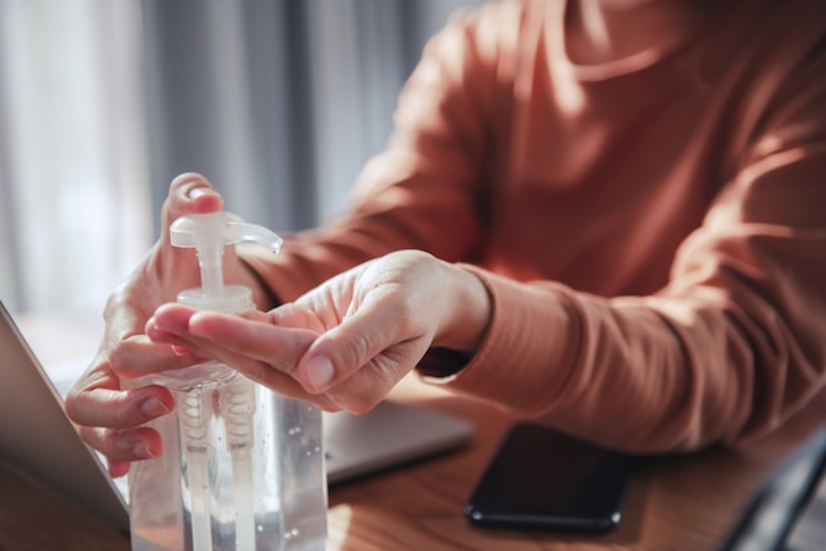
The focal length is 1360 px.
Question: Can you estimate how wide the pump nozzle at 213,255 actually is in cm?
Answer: 4.3 centimetres

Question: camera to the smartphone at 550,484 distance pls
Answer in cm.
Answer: 72.2 centimetres

